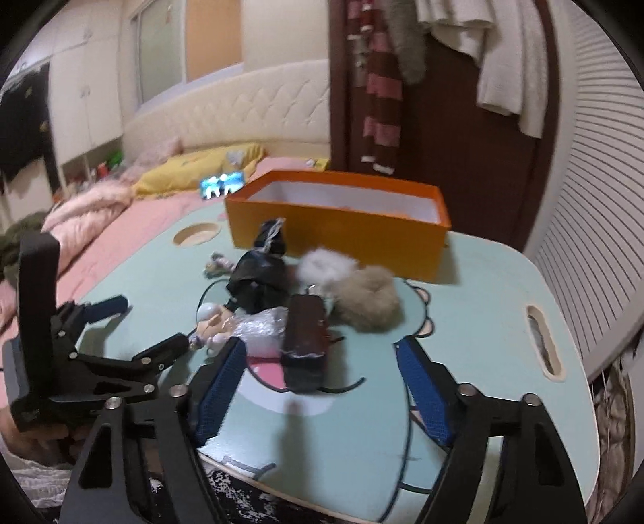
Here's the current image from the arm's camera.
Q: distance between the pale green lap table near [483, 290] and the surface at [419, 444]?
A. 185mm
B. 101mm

A

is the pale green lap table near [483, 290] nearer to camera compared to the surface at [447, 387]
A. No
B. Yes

A

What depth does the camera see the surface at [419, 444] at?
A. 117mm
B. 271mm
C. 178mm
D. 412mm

A

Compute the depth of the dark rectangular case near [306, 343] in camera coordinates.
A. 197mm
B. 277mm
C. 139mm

C

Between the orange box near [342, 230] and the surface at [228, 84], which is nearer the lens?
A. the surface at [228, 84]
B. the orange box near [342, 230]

B

